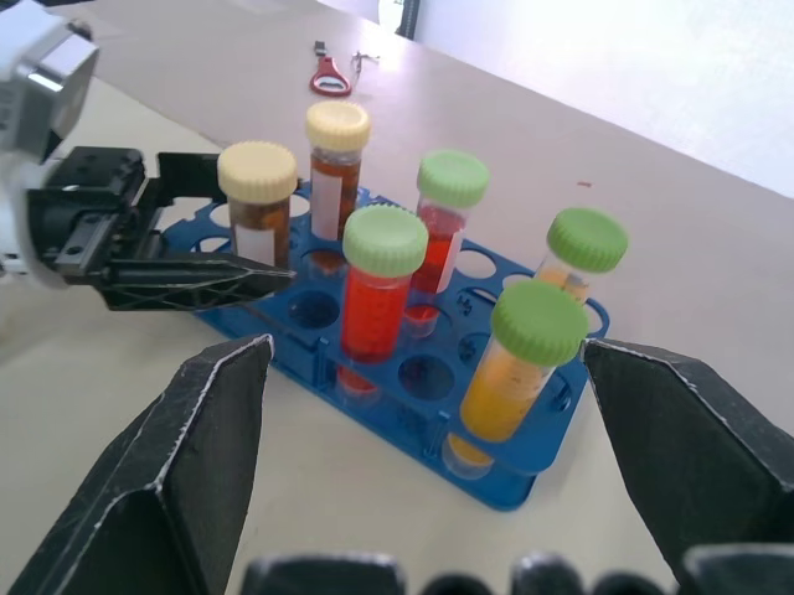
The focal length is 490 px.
The ribbed cream cap @ x=257, y=172 is how far from the camera? (in inches) -> roughly 8.3 inches
What width must the gripper clear to close on the ribbed cream cap @ x=257, y=172? (in inches) -> roughly 1.3 inches
